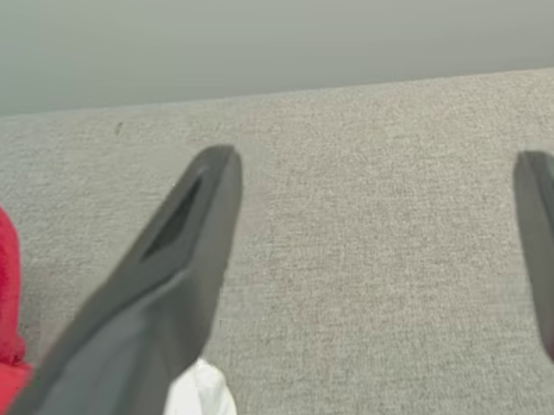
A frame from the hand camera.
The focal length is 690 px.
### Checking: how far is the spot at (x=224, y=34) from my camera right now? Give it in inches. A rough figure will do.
25 in.

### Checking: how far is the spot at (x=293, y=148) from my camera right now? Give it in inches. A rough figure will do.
15 in.

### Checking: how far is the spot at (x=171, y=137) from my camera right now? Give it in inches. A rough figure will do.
16 in.

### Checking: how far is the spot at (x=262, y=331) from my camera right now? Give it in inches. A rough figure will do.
11 in.

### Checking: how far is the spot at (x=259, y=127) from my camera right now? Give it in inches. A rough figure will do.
16 in.

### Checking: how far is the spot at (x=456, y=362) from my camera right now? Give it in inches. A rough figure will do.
10 in.

